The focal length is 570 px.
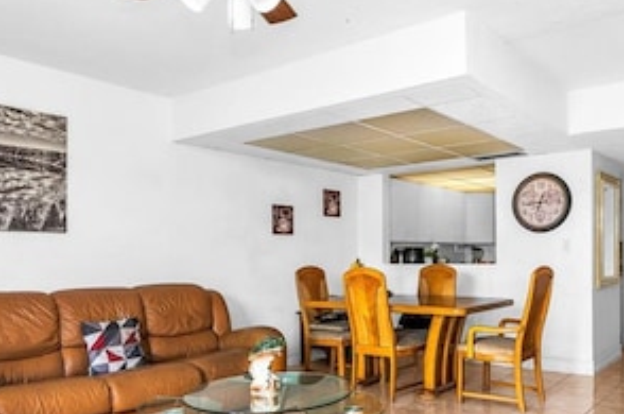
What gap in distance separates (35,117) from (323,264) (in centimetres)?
327

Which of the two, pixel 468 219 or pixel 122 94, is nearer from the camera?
pixel 122 94

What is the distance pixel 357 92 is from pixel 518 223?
291 centimetres

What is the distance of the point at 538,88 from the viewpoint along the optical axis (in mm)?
4135

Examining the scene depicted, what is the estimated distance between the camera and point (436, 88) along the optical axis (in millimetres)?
3451

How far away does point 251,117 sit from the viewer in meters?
4.37

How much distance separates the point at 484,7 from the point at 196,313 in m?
2.98

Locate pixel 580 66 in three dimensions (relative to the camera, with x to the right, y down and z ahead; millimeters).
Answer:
(1972, -1005, 4120)

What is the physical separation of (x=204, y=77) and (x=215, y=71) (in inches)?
7.2

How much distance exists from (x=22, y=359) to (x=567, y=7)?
3.76 metres

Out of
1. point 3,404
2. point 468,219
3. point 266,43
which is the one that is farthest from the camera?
point 468,219

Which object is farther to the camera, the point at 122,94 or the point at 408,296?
the point at 408,296

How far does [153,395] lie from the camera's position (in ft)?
11.1

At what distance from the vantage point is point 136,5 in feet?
10.7

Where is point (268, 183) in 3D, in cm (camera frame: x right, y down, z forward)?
(-41, -21, 590)

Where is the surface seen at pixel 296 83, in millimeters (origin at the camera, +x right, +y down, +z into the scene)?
(-85, -826, 4077)

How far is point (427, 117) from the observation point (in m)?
4.19

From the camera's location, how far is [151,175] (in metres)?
4.93

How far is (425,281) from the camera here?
18.1 feet

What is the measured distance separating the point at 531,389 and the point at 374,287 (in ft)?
5.77

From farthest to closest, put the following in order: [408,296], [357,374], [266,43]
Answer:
[408,296] > [357,374] > [266,43]

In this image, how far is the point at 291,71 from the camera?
4.13 metres

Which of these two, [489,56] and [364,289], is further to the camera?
[364,289]
